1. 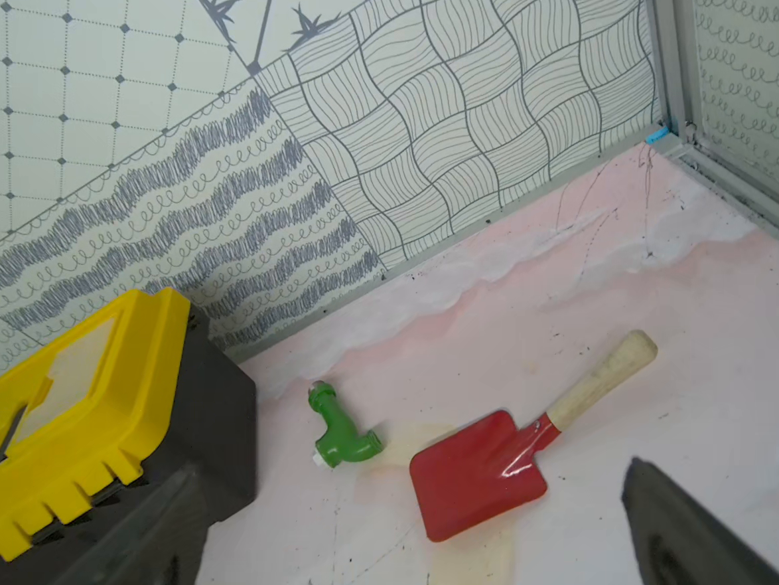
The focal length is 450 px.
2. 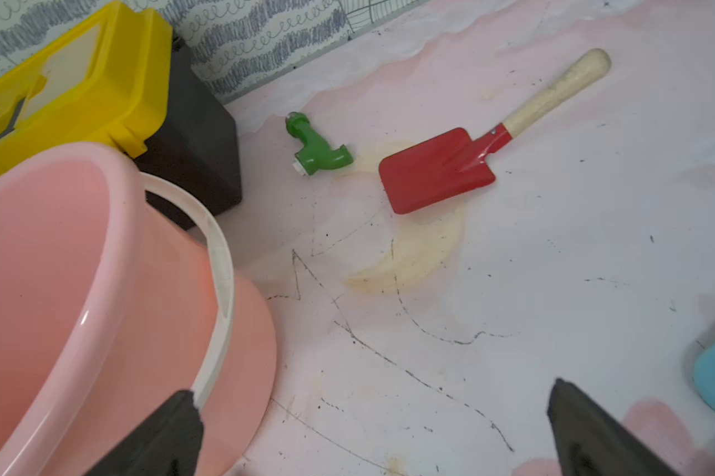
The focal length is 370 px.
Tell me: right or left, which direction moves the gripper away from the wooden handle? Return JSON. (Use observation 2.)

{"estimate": "left"}

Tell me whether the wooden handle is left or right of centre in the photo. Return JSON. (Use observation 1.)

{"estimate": "right"}

